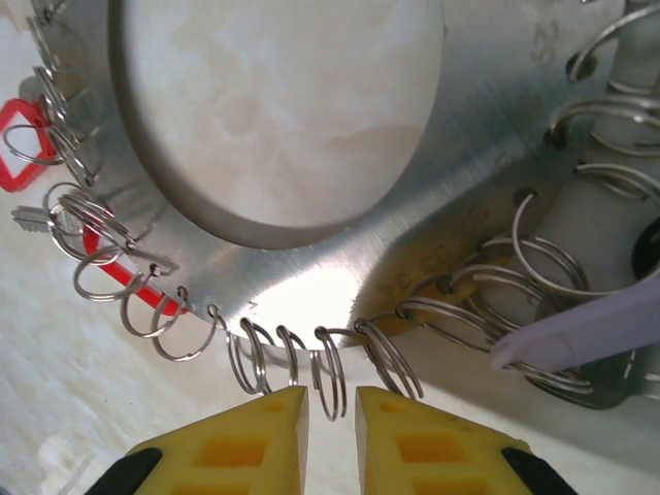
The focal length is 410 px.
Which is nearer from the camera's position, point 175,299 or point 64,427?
point 175,299

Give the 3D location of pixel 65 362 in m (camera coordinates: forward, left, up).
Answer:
(0.177, 0.116, -0.049)

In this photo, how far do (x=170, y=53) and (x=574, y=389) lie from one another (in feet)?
0.405

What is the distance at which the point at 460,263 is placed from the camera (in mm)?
83

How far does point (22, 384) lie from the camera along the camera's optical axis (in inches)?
7.97

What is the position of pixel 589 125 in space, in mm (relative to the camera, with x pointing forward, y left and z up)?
(68, -44, 22)

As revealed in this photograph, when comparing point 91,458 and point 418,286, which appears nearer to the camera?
point 418,286

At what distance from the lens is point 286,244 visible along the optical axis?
106 mm

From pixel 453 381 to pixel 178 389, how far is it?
100mm

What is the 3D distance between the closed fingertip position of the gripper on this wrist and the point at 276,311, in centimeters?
2.8

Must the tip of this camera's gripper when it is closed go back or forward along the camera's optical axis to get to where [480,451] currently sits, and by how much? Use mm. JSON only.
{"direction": "back", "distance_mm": 31}

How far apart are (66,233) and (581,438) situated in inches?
6.37

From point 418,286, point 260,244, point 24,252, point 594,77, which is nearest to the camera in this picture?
point 594,77

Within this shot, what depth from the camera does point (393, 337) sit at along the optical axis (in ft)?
0.330

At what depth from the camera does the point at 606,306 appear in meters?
0.063

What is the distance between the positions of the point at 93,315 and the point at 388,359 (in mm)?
120

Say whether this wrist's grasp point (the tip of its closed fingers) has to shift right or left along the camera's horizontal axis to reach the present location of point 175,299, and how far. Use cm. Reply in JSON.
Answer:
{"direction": "left", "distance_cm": 4.8}

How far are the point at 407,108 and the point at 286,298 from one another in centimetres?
5.4

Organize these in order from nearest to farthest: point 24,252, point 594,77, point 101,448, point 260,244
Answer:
point 594,77 → point 260,244 → point 24,252 → point 101,448

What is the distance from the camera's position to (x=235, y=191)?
0.108 m

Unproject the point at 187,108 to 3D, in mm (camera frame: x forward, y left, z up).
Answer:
(107, 38, 38)

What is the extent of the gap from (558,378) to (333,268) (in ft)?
0.173

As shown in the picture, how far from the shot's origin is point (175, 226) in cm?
11.6

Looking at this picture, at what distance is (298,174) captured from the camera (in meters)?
0.099

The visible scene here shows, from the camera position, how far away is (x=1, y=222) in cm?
16.5

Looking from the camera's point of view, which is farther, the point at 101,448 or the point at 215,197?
the point at 101,448

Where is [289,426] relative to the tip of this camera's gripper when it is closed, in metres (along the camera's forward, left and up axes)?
(-0.023, 0.008, 0.005)
